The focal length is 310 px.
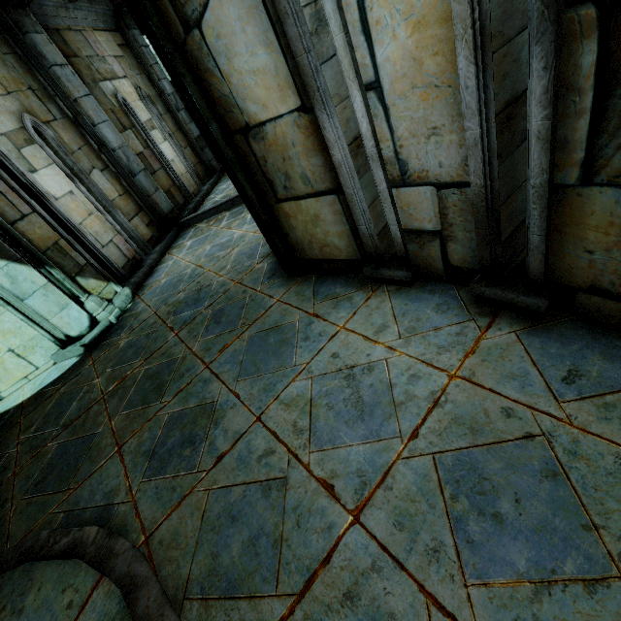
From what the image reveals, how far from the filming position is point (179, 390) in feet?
9.17

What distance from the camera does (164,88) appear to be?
321 inches

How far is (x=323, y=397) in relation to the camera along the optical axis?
2.09 metres

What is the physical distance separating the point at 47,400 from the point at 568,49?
525 centimetres

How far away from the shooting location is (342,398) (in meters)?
2.03

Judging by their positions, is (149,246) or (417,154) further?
(149,246)

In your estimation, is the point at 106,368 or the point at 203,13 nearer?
the point at 203,13

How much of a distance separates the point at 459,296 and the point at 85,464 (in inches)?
130

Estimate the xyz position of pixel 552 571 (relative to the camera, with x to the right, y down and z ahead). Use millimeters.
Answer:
(879, 949, 1127)

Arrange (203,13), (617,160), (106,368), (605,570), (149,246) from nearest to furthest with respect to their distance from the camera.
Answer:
(605,570), (617,160), (203,13), (106,368), (149,246)

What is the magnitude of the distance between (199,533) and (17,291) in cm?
380

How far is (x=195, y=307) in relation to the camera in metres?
3.87

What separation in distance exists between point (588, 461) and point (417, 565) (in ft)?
2.75

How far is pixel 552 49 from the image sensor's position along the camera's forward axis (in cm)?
110

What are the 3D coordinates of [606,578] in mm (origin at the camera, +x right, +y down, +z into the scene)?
(1017, 921, 1065)

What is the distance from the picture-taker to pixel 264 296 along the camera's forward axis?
3.36 m

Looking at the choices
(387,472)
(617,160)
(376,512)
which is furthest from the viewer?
(387,472)

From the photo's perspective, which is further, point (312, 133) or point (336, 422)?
point (312, 133)

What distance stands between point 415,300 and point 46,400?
4.37 metres

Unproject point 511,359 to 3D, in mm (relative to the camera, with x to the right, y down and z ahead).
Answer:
(1133, 276, 1747)

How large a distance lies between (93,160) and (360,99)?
225 inches

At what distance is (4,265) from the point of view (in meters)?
3.63

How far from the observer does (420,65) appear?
1487 millimetres
